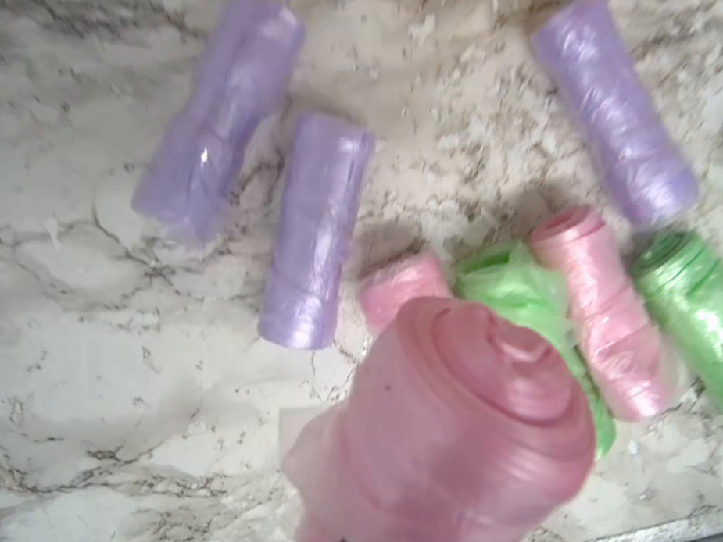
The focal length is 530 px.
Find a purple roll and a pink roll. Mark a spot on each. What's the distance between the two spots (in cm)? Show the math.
Purple roll: at (645, 171), depth ≈ 24.2 cm
Pink roll: at (629, 360), depth ≈ 24.9 cm
Offset in the image plane ≈ 8.3 cm
Depth offset = 24.9 - 24.2 = 0.7 cm
Total distance = √(offset in the image plane² + depth offset²) = √(8.3² + 0.7²) = 8.3 cm
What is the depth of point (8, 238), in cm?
24.8
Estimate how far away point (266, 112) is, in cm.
23.8
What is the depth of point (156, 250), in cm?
25.6
